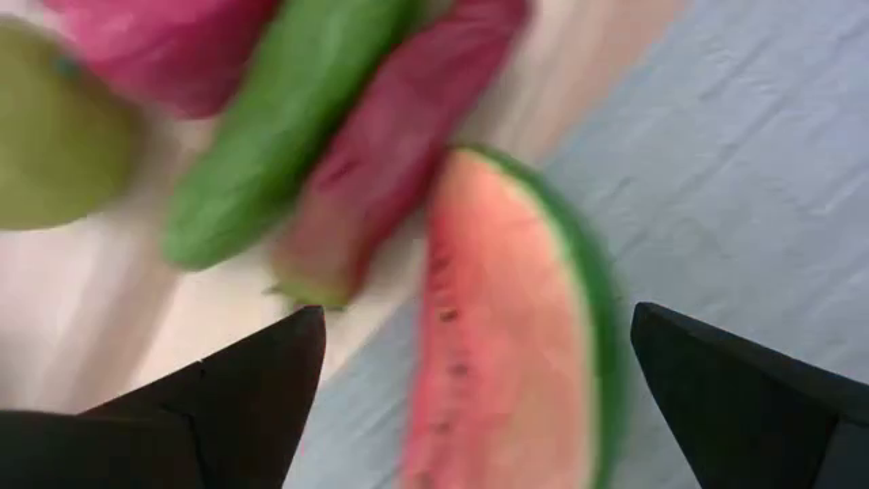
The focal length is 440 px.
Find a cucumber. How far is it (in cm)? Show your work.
Position in the image: (284, 136)
Opposite edges: (238, 90), (322, 147)
Apparent size = sqrt((322 - 238)^2 + (147 - 90)^2) = 102 px
True size: about 3.3 cm
Depth = focal length * true size / apparent size = 440 * 3.3 / 102 = 14.2 cm
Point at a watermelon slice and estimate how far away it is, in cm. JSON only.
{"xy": [516, 326], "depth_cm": 11.7}
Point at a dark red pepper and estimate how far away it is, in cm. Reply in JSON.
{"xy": [394, 150], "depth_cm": 13.1}
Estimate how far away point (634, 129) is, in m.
0.142
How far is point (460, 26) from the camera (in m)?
0.134
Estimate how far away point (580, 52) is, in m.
0.145
